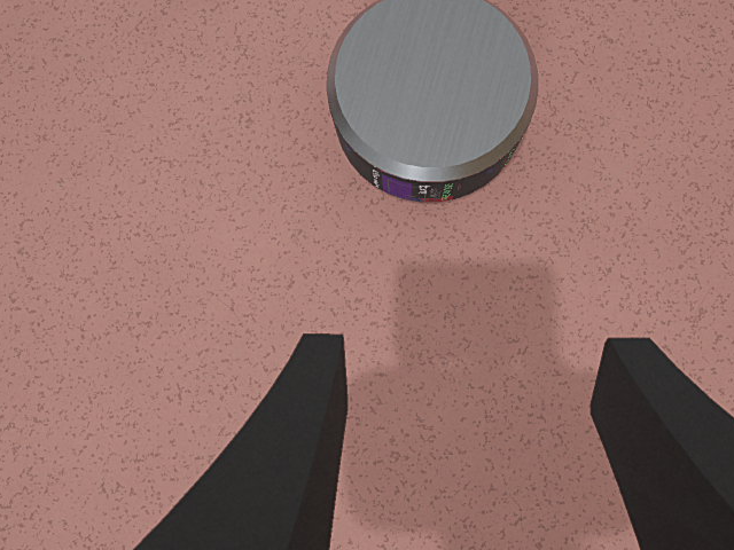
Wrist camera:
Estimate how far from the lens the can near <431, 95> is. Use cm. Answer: ~20.1cm
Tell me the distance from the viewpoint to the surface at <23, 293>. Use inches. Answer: ~9.3in
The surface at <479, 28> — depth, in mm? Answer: ~205mm
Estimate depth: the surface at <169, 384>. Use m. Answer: ~0.225m
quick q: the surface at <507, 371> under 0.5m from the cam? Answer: yes
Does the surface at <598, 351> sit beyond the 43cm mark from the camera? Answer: no
